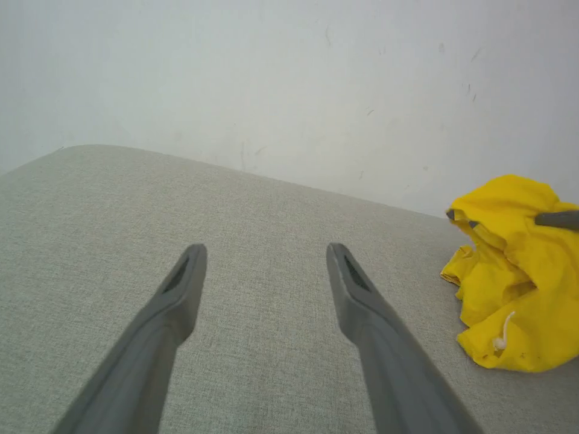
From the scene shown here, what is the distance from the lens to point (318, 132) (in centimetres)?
61.1

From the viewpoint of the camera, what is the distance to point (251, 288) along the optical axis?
0.259 metres

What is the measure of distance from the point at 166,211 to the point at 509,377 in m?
0.356

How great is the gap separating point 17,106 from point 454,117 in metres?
0.932

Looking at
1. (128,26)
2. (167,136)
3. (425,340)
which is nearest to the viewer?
(425,340)

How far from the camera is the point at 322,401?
0.201 m

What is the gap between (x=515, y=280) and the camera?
228 mm

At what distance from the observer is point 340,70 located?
0.548 metres

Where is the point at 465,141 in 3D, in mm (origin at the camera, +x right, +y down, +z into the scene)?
(351, -151, 602)

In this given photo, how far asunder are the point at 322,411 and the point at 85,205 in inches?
12.10

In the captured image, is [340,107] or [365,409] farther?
[340,107]

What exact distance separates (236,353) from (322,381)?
2.48 inches

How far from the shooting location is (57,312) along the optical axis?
0.208 meters

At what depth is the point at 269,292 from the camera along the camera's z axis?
0.260 metres

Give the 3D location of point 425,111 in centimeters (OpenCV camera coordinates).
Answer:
(26.1, -20.3, 57.8)

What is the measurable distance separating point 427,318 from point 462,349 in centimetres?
3.5

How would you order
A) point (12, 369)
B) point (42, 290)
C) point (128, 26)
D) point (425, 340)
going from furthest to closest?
1. point (128, 26)
2. point (425, 340)
3. point (42, 290)
4. point (12, 369)

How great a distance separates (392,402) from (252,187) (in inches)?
15.53

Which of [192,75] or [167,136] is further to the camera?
[167,136]

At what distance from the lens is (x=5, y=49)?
21.81 inches

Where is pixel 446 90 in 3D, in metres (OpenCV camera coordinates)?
(0.291, -0.235, 0.557)

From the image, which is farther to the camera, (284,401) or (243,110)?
(243,110)

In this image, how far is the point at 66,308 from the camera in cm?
21.1
